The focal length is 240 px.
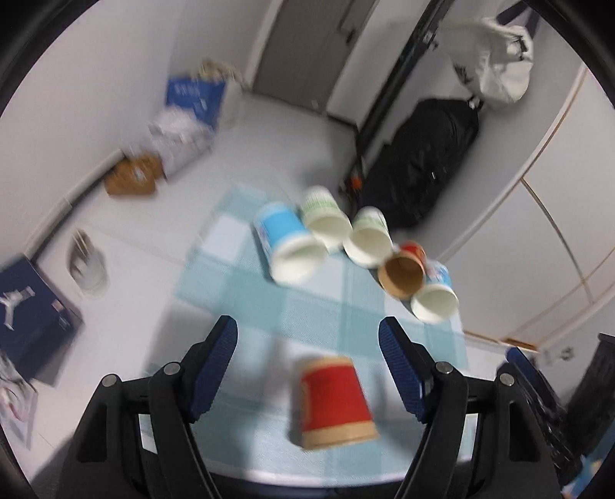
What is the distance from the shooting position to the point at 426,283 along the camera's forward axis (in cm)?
29.7

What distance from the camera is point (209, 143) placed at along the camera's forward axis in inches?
39.85

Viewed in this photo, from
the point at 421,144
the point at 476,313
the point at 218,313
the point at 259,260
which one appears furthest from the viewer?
the point at 476,313

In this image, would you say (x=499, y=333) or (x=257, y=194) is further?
(x=499, y=333)

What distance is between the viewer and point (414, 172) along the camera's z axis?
0.491m

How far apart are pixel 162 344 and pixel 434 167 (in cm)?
58.9

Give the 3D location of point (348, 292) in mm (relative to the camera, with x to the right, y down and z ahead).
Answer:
(54, 39, 304)

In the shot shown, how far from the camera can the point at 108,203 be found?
0.674 m

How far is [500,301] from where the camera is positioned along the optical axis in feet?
1.919

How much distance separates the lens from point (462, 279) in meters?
0.539

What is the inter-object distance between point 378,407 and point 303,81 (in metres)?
2.502

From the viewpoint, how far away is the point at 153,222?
71.7cm

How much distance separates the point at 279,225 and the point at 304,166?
116.3cm

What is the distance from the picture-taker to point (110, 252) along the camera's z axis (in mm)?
581

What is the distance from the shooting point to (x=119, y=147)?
725 mm

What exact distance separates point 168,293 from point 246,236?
462mm

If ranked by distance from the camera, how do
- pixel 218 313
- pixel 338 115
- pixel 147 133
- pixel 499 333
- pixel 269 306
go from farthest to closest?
pixel 338 115
pixel 147 133
pixel 499 333
pixel 269 306
pixel 218 313

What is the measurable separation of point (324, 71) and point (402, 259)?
2.265m

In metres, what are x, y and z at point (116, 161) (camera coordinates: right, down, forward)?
(-0.849, -0.453, 0.728)

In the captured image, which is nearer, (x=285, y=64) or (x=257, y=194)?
(x=257, y=194)

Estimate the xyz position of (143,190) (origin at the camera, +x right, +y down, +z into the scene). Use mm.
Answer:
(-625, -277, 720)

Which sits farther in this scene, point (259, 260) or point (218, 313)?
point (259, 260)

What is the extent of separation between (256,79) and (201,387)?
2607 mm
